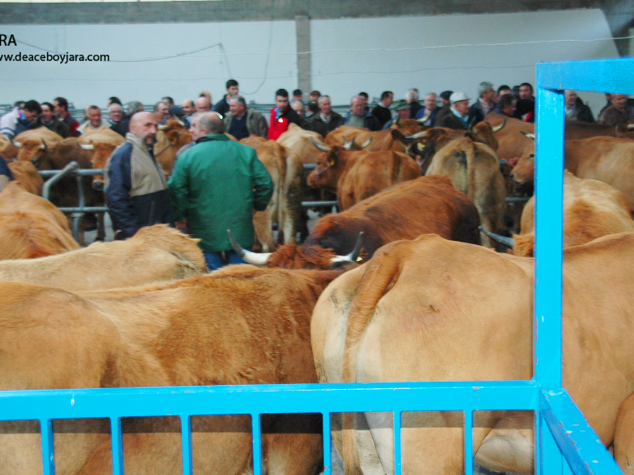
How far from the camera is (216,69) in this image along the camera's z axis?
17.2 m

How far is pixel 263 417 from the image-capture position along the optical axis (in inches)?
108

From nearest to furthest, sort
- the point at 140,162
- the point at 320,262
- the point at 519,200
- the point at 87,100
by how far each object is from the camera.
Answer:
the point at 320,262, the point at 140,162, the point at 519,200, the point at 87,100

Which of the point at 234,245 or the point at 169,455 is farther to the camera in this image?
the point at 234,245

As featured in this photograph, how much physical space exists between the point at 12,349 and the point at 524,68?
15.0m

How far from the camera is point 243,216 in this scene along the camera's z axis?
5.54 metres

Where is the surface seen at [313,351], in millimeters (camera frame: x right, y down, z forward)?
(-13, 487, 2826)

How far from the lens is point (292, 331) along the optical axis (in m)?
2.94

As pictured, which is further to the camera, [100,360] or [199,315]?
[199,315]

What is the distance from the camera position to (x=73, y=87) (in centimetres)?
1685

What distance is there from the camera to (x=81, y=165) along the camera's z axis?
370 inches

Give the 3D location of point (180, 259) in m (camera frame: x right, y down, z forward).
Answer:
(-0.79, 0.13, 3.81)

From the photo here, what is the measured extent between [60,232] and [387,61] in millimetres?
13270

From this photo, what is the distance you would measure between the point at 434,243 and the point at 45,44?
17.7 metres

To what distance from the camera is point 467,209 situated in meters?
6.09

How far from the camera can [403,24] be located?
718 inches

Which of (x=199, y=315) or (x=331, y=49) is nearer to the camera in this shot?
(x=199, y=315)

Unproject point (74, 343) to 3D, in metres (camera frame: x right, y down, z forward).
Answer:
(-0.80, 0.35, 2.17)

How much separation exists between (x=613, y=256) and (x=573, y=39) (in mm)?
15455

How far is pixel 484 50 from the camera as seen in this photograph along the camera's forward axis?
15.8 meters

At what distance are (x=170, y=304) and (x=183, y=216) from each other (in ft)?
9.73

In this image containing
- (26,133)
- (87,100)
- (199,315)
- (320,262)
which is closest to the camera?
(199,315)

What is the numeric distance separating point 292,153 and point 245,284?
5.83 meters
